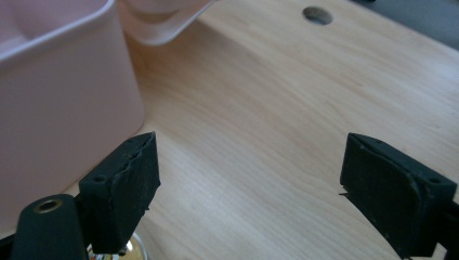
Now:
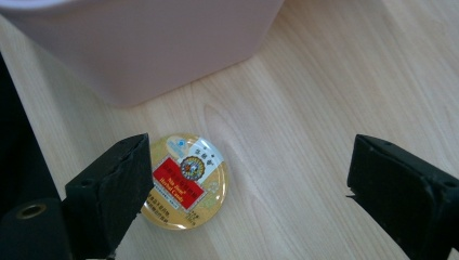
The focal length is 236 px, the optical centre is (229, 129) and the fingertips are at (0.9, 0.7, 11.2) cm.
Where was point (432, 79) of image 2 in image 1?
[307, 85]
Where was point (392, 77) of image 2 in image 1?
[275, 95]
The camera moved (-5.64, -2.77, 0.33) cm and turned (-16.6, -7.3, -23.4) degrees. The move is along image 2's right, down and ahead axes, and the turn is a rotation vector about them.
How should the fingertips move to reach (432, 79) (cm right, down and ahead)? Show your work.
Same point in image 1: (307, 85)
Lens distortion: small
With the camera's turn undone = (307, 85) rotated by (16.6, 7.3, 23.4) degrees = (378, 53)
Parallax in x = 378 − 432 = -54 px
Pixels from centre = 378 − 229 = 149 px
Depth = (focal length × move right − pixels from centre × move ahead) / parallax = (236 × (-5.64) − 149 × 0.33) / (-54) = (-1331.04 − 49.17) / (-54) = -1380.21 / (-54) = 25.6 cm
Right of the camera ≈ 22.3 cm
Down from the camera ≈ -5.5 cm
From the fingertips = (right, down, depth) − fingertips = (22.3, -5.5, 25.6) − (0.9, 0.7, 11.2) = (21.4, -6.2, 14.4) cm
Would closing now pinch that exact spot? no
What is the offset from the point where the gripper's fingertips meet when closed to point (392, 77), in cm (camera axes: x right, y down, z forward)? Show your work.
Same point in image 1: (275, 95)
Lens distortion: small
With the camera's turn undone = (275, 95) rotated by (16.6, 7.3, 23.4) degrees = (337, 50)
Parallax in x = 337 − 392 = -55 px
Pixels from centre = 337 − 229 = 108 px
Depth = (focal length × move right − pixels from centre × move ahead) / parallax = (236 × (-5.64) − 108 × 0.33) / (-55) = (-1331.04 − 35.64) / (-55) = -1366.68 / (-55) = 24.8 cm
Right of the camera ≈ 17.3 cm
Down from the camera ≈ -5.6 cm
From the fingertips = (right, down, depth) − fingertips = (17.3, -5.6, 24.8) − (0.9, 0.7, 11.2) = (16.4, -6.3, 13.6) cm
Would closing now pinch that exact spot? no
